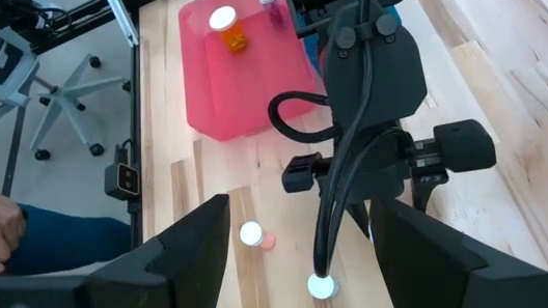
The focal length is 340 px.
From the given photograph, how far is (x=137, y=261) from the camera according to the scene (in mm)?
63

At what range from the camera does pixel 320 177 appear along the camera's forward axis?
0.327 metres

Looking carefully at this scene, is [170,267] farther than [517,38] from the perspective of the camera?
No

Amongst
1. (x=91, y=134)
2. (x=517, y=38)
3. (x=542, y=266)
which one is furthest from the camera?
(x=91, y=134)

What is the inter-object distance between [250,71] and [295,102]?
0.442 feet

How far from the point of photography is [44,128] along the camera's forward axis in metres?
1.880

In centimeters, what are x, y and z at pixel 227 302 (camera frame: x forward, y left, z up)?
(42.5, 5.9, -18.8)

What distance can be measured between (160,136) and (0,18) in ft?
1.552

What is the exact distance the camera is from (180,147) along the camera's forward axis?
0.546 metres

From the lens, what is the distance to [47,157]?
1854 millimetres

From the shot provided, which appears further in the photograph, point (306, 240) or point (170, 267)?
point (306, 240)

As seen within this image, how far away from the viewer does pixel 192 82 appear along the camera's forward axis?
532 millimetres

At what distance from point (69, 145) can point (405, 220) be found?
2.132 metres

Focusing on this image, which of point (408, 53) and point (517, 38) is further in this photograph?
point (517, 38)

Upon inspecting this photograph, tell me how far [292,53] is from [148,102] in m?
0.275

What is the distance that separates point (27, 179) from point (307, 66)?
77.84 inches

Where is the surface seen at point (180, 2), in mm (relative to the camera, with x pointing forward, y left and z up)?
(694, 198, 319)

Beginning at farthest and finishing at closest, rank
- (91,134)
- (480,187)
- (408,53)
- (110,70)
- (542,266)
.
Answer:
(110,70) > (91,134) > (480,187) > (542,266) > (408,53)

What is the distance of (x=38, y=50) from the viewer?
76.9 cm

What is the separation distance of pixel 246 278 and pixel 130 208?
0.723 feet

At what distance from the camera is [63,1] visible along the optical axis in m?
2.444

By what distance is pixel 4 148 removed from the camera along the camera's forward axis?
2.019m

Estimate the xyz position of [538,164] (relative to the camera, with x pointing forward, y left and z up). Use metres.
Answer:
(0.383, -0.295, -0.011)
